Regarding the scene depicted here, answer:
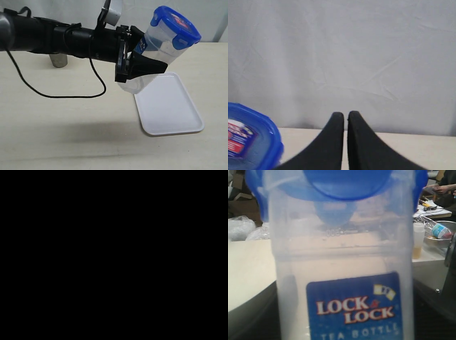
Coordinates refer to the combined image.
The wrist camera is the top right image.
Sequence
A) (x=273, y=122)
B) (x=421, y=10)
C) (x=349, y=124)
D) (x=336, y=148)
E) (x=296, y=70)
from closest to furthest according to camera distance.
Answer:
(x=336, y=148)
(x=349, y=124)
(x=421, y=10)
(x=296, y=70)
(x=273, y=122)

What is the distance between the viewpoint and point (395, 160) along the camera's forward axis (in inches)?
2.64

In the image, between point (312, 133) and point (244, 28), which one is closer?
point (244, 28)

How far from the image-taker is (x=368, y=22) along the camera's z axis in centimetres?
60.2

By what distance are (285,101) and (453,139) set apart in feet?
1.988

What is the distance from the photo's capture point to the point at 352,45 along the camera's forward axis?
0.633m

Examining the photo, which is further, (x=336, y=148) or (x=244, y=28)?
(x=244, y=28)

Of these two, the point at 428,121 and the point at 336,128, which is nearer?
the point at 336,128

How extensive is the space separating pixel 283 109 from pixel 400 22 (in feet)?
1.649

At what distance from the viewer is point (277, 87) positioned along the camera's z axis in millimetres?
707

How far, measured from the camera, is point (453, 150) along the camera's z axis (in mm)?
657

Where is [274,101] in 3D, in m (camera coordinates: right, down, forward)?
(-0.245, 0.059, 0.731)

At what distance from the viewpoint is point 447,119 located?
0.721m

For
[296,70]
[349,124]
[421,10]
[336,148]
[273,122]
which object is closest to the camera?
[336,148]

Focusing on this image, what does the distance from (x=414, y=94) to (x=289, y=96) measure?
436mm

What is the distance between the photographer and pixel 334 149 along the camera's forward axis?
7.4 centimetres

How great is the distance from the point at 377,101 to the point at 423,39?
0.255 meters

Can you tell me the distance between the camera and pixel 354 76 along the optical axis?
676mm

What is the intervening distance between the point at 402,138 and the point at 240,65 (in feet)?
2.005

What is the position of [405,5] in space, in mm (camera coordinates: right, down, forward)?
(185, -230, 579)

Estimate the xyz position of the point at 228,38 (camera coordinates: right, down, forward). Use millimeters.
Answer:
(-366, -150, 642)

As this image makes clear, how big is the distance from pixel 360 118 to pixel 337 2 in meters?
0.547

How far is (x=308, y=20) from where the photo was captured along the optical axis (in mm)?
608
